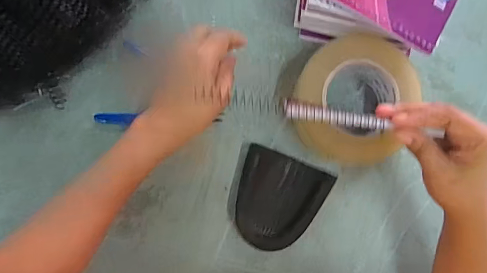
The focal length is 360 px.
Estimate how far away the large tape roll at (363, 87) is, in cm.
38.4
